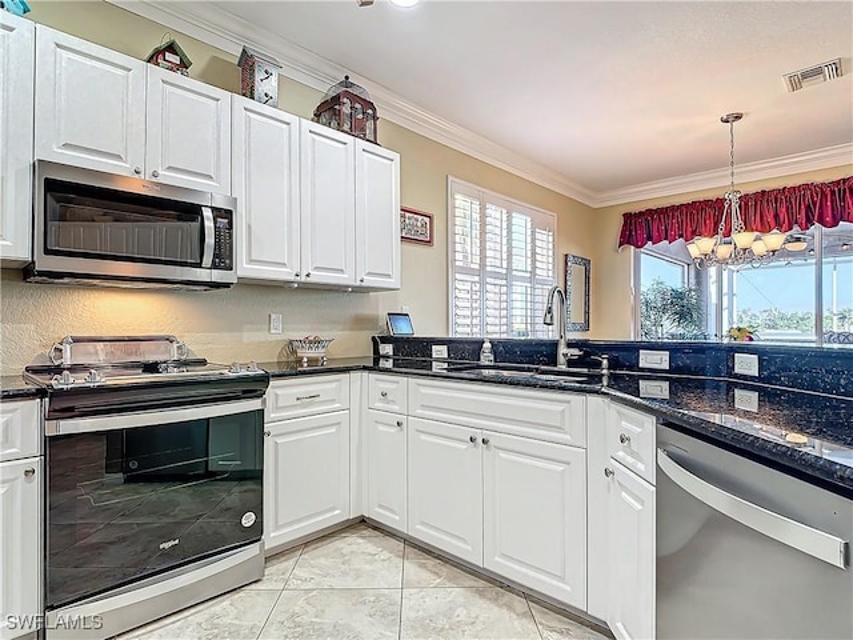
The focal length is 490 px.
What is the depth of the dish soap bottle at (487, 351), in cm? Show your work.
Edges: (487, 338), (487, 364)
Actual size: about 14.6 cm
Size in the image = 364 - 338 = 26 px
Distance = focal length * actual size / size in the image = 490 * 14.6 / 26 = 275.2 cm
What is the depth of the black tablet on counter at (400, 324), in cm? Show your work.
Edges: (386, 324), (412, 324)
Actual size: about 18.1 cm
Size in the image = 412 - 386 = 26 px
Distance = focal length * actual size / size in the image = 490 * 18.1 / 26 = 341.1 cm
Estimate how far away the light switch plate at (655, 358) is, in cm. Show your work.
Edges: (638, 359), (669, 360)
Actual size: about 13.7 cm
Size in the image = sqrt((669 - 638)^2 + (360 - 359)^2) = 31 px
Distance = focal length * actual size / size in the image = 490 * 13.7 / 31 = 216.5 cm
